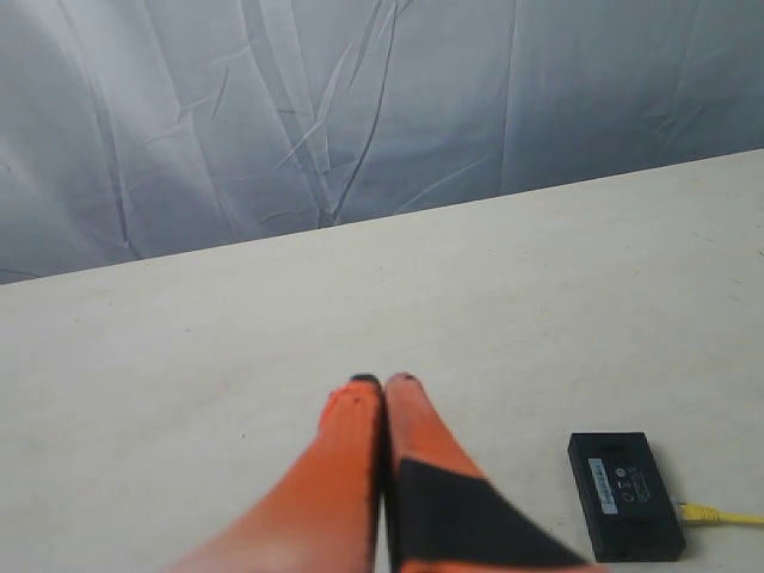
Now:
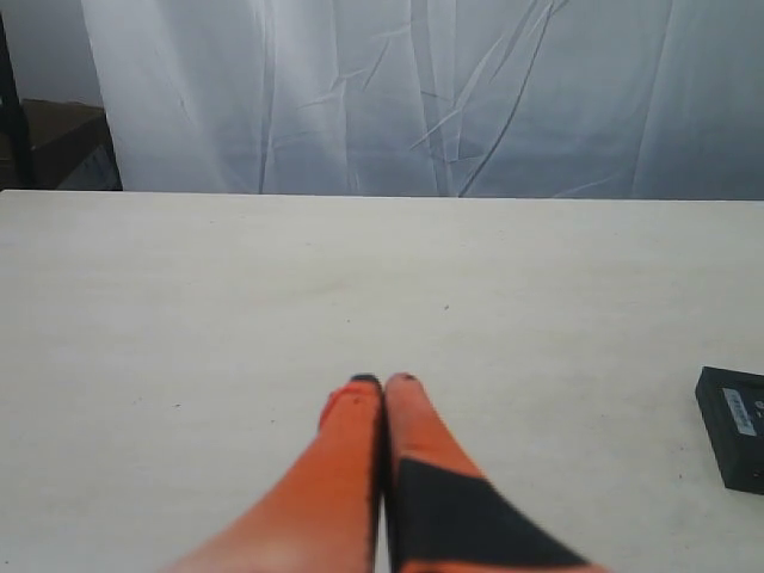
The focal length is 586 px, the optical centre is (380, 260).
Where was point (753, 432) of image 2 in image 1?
[615, 509]
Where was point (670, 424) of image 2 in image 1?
[547, 496]
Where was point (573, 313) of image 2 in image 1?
[456, 370]
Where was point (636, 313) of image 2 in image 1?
[512, 356]
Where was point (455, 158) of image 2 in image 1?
[327, 167]
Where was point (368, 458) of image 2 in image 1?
on the gripper
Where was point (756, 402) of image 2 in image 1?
[616, 470]
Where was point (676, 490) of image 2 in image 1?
out of view
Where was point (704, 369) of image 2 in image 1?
[573, 436]
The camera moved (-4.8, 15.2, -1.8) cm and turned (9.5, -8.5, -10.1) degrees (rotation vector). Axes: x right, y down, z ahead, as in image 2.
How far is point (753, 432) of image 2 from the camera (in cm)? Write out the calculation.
Match in image 1: (615, 509)
Lens distortion: small
With the camera's turn undone = (615, 509) rotated by (-9.5, 8.5, 10.1) degrees = (687, 713)
Shift in y = 713 - 432 = 281 px
Pixels from centre = 713 - 260 = 453 px
Depth = (focal length · move down - pixels from centre · move ahead) / shift = (586 · 15.2 - 453 · (-1.8)) / 281 = (8907.2 - (-815.4)) / 281 = 9722.6 / 281 = 34.6 cm
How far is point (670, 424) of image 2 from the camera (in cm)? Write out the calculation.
Match in image 1: (547, 496)
Lens distortion: small
With the camera's turn undone = (547, 496) rotated by (-9.5, 8.5, 10.1) degrees = (605, 674)
Shift in y = 674 - 424 = 250 px
Pixels from centre = 674 - 260 = 414 px
Depth = (focal length · move down - pixels from centre · move ahead) / shift = (586 · 15.2 - 414 · (-1.8)) / 250 = (8907.2 - (-745.2)) / 250 = 9652.4 / 250 = 38.6 cm
